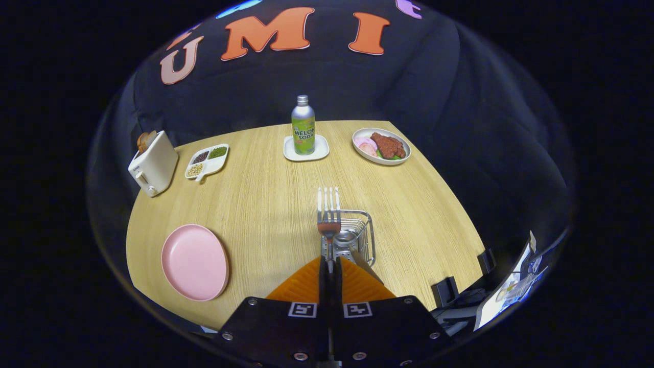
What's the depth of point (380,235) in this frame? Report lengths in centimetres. 32.0 cm
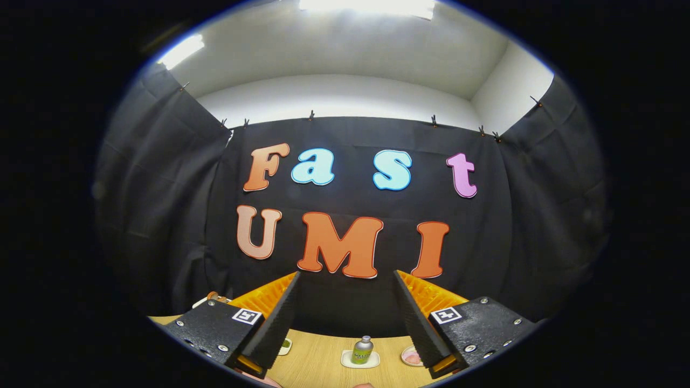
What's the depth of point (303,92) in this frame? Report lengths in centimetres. 167.7 cm
